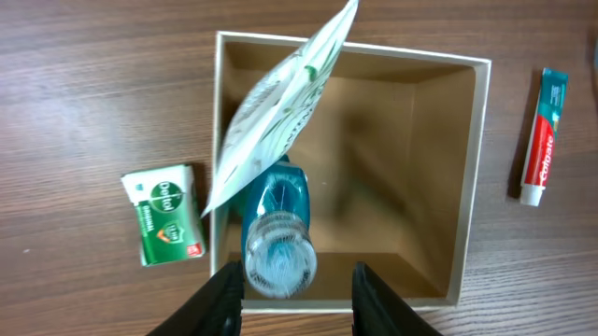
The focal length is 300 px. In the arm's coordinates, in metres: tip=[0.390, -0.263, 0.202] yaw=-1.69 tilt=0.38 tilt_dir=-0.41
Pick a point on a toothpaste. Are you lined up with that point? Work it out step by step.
Toothpaste: at (553, 90)
Spot straight below the gripper: (288, 240)
Offset right in the picture ≈ 0.289 m
Offset up in the picture ≈ 0.097 m
Picture right, in the arm's axes = (cos(yaw), sin(yaw)) = (cos(-1.69), sin(-1.69)) = (-0.119, -0.993)
Picture up, in the arm's axes = (-sin(yaw), cos(yaw)) = (0.993, -0.119)
Move = offset right × picture right + offset up × picture up = 0.289 × (-0.119, -0.993) + 0.097 × (0.993, -0.119) = (0.062, -0.299) m
Goal = tip + move = (0.390, -0.263) + (0.062, -0.299) = (0.452, -0.562) m
Length of the move = √(0.062² + (-0.299)²) = 0.305 m
Lined up (within 0.02 m)? 0.305 ≥ 0.02, so no
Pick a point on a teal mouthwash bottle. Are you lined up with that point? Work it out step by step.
Teal mouthwash bottle: at (278, 253)
Spot straight below the gripper: (288, 240)
Offset right in the picture ≈ -0.004 m
Offset up in the picture ≈ -0.005 m
Picture right, in the arm's axes = (cos(yaw), sin(yaw)) = (cos(-1.69), sin(-1.69)) = (-0.119, -0.993)
Picture up, in the arm's axes = (-sin(yaw), cos(yaw)) = (0.993, -0.119)
Move = offset right × picture right + offset up × picture up = -0.004 × (-0.119, -0.993) + (-0.005) × (0.993, -0.119) = (-0.004, 0.005) m
Goal = tip + move = (0.390, -0.263) + (-0.004, 0.005) = (0.386, -0.258) m
Length of the move = √((-0.004)² + 0.005²) = 0.006 m
Lined up (within 0.02 m)? 0.006 < 0.02, so yes
